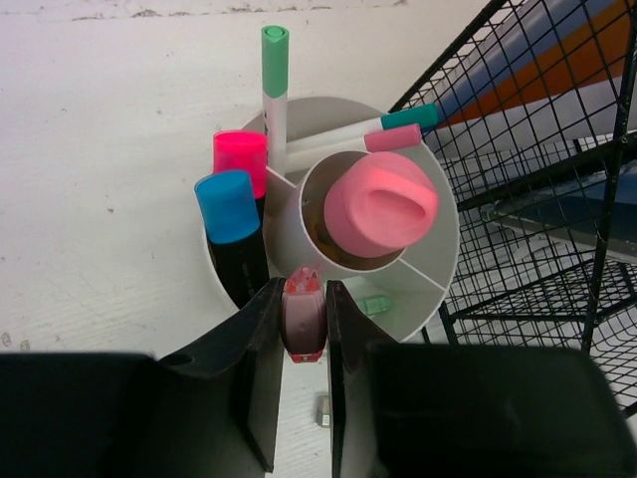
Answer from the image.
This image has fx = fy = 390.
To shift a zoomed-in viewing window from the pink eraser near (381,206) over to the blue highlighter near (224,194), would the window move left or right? left
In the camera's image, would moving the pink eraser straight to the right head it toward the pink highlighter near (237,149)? no
